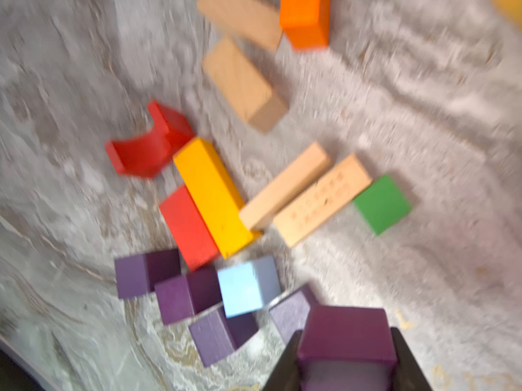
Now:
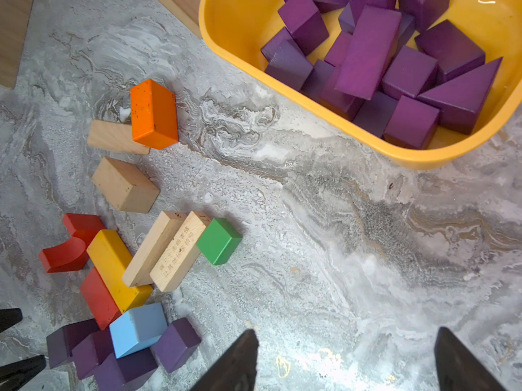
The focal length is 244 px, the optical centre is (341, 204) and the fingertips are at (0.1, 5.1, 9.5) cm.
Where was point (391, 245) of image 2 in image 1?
out of view
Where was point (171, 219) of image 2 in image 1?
[326, 158]
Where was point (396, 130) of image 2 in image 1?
out of view
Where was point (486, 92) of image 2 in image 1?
out of view
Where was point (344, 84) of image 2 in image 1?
out of view
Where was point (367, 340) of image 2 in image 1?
out of view
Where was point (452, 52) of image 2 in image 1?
out of view
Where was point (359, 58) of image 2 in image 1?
out of view
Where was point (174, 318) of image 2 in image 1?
[290, 279]
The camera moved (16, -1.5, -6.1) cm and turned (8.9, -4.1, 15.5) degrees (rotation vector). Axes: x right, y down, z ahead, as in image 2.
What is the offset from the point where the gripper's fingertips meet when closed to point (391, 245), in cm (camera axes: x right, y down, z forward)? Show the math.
Match in image 1: out of view, so can't triangulate
Depth ≈ 19.4 cm
Right of the camera ≈ 4.0 cm
Down from the camera ≈ 3.1 cm
From the fingertips = (right, down, depth) - fingertips = (4.0, 3.1, 19.4) - (0.1, 5.1, 9.5) = (3.9, -2.0, 9.9) cm
Would the fingertips close on that exact spot? no
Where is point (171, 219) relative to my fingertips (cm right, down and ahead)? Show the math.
Match in image 1: (326, 158)
Lens distortion: small
Without the rotation = (326, 158) rotated by (-8.9, 4.1, -15.5) degrees = (337, 199)
Shift in x = 337 - 171 = 166 px
Pixels from centre = 337 - 341 = -4 px
Depth = (focal length × move right - pixels from centre × move ahead) / shift = (244 × 16 - (-4) × (-6.1)) / 166 = (3904 - 24.4) / 166 = 3879.6 / 166 = 23.4 cm
Right of the camera = (x - centre x) × depth / focal length = (171 - 341) × 23.4 / 244 = -16.3 cm
Down from the camera = (y - centre y) × depth / focal length = (219 - 204) × 23.4 / 244 = 1.4 cm
From the fingertips = (right, down, depth) - fingertips = (-16.3, 1.4, 23.4) - (0.1, 5.1, 9.5) = (-16.4, -3.7, 13.9) cm
Would the fingertips close on that exact spot? no
